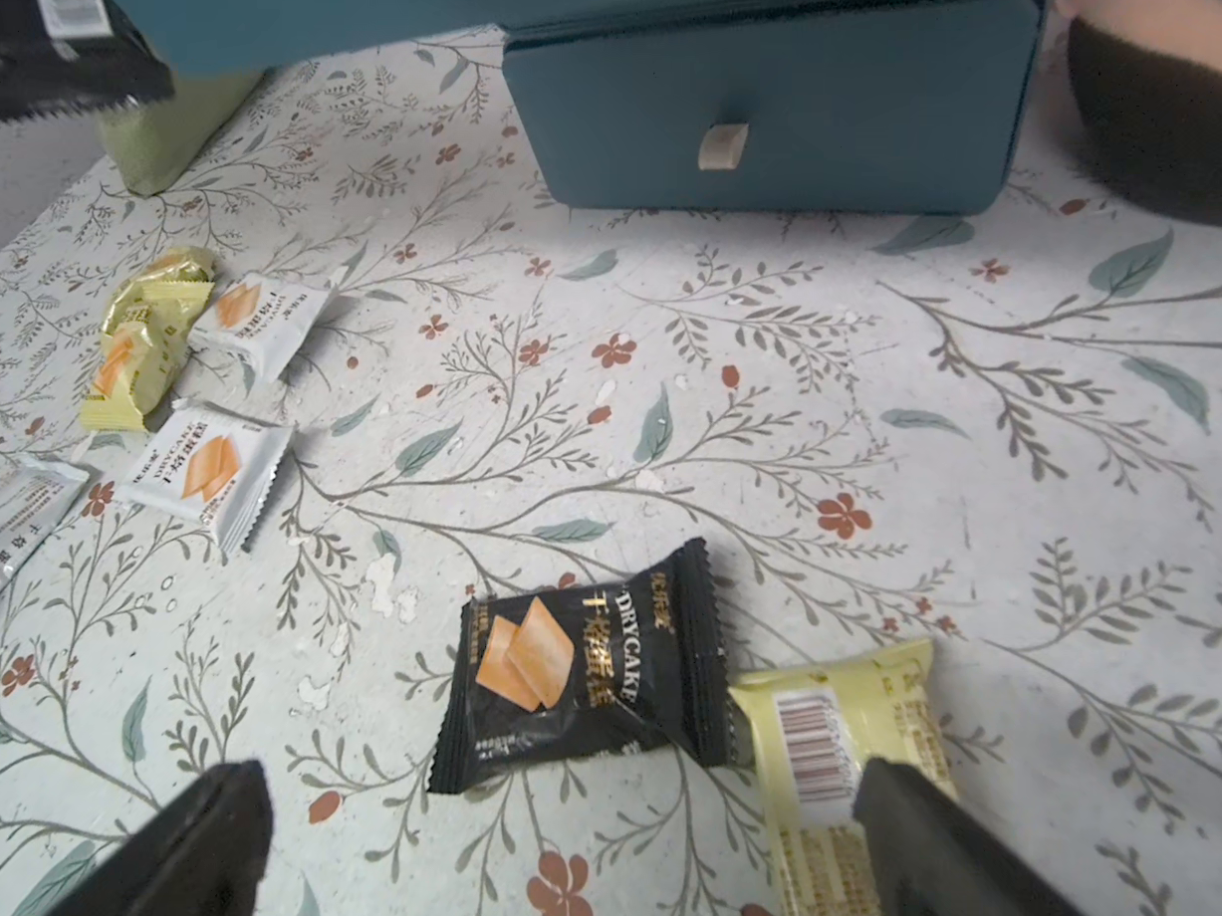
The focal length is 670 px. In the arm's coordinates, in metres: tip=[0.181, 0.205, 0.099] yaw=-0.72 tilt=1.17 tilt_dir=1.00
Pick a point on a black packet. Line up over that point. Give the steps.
Black packet: pixel (617, 646)
Going straight down, the gripper lands at: (695, 892)
Gap right in the picture ≈ -0.011 m
Gap up in the picture ≈ 0.052 m
Picture right, in the arm's axes = (cos(yaw), sin(yaw)) = (cos(-0.72), sin(-0.72)) = (0.752, -0.659)
Picture up, in the arm's axes = (-sin(yaw), cos(yaw)) = (0.659, 0.752)
Move = gap right × picture right + gap up × picture up = -0.011 × (0.752, -0.659) + 0.052 × (0.659, 0.752) = (0.026, 0.046) m
Goal = tip + move = (0.181, 0.205) + (0.026, 0.046) = (0.207, 0.251) m
Length of the move = √(0.026² + 0.046²) = 0.053 m
Lined up already (within 0.02 m)? 0.053 ≥ 0.02, so no
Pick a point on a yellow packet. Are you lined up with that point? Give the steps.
Yellow packet: pixel (831, 717)
Going straight down, the gripper lands at: (695, 892)
Gap right in the picture ≈ 0.040 m
Gap up in the picture ≈ 0.030 m
Picture right, in the arm's axes = (cos(yaw), sin(yaw)) = (cos(-0.72), sin(-0.72)) = (0.752, -0.659)
Picture up, in the arm's axes = (-sin(yaw), cos(yaw)) = (0.659, 0.752)
Move = gap right × picture right + gap up × picture up = 0.040 × (0.752, -0.659) + 0.030 × (0.659, 0.752) = (0.050, -0.004) m
Goal = tip + move = (0.181, 0.205) + (0.050, -0.004) = (0.231, 0.201) m
Length of the move = √(0.050² + (-0.004)²) = 0.050 m
Lined up (within 0.02 m)? 0.050 ≥ 0.02, so no
